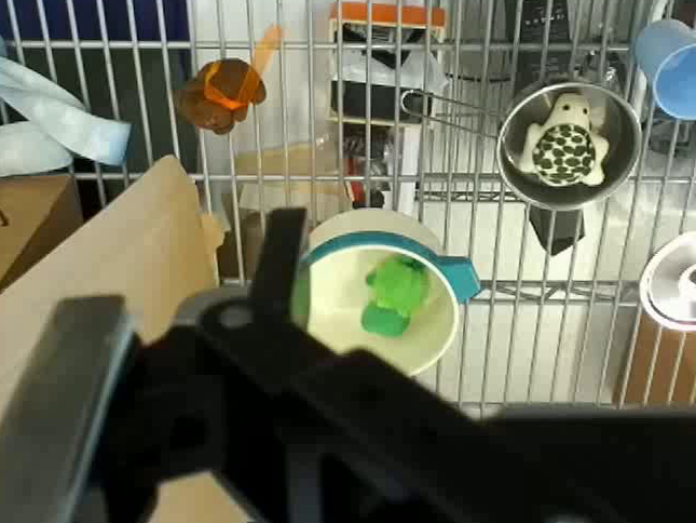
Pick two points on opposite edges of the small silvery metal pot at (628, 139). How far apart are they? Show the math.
Real span ≈ 7.9 cm
Edge pixels: (519, 92), (526, 201)
Apparent span = √((526 − 519)² + (201 − 92)²) = 109 px
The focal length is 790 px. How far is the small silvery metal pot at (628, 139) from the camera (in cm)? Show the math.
Depth = focal length × real span ÷ apparent span = 790 × 7.9 ÷ 109 = 57.3 cm
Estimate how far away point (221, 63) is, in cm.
51.7
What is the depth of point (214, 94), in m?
0.52
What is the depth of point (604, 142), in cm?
57.5
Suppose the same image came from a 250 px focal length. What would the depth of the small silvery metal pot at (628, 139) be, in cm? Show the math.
Depth = focal length × real span ÷ apparent span = 250 × 7.9 ÷ 109 = 18.1 cm
